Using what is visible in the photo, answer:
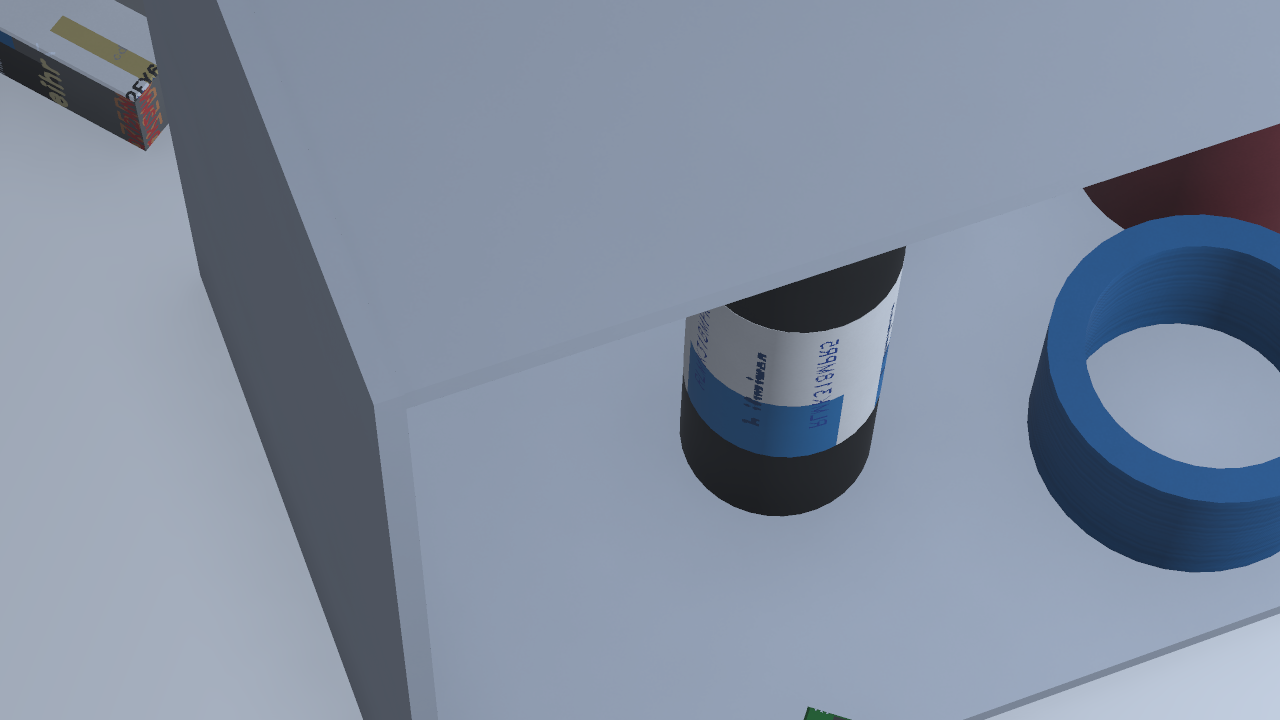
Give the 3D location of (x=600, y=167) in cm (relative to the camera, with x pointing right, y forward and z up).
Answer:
(-0.8, 66.2, 4.0)

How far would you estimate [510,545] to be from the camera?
960 mm

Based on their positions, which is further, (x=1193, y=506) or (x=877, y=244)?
(x=1193, y=506)

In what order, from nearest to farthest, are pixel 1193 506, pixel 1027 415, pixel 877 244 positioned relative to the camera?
pixel 877 244
pixel 1193 506
pixel 1027 415

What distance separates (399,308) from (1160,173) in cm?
40.2

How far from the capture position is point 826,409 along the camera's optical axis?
0.91 meters

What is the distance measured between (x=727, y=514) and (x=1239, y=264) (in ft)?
0.57

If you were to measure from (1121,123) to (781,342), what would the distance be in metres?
0.22

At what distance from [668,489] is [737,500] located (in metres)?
0.02

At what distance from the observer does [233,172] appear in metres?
0.77

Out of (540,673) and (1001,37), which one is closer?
(1001,37)

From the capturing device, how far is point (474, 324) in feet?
2.11

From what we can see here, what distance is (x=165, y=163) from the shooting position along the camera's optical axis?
1.03 meters

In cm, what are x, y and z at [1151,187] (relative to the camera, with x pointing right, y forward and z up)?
(16.1, 99.1, 5.4)

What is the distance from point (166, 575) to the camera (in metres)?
0.96

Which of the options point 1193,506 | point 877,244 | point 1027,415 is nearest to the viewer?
point 877,244

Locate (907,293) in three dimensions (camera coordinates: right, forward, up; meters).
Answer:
(0.085, 1.006, 0.021)

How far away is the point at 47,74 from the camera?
1028 mm

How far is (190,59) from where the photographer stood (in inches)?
31.13

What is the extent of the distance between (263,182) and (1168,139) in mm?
201

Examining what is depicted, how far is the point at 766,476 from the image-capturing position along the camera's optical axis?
94.4 centimetres

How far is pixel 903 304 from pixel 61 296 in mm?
269

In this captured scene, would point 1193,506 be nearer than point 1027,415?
Yes
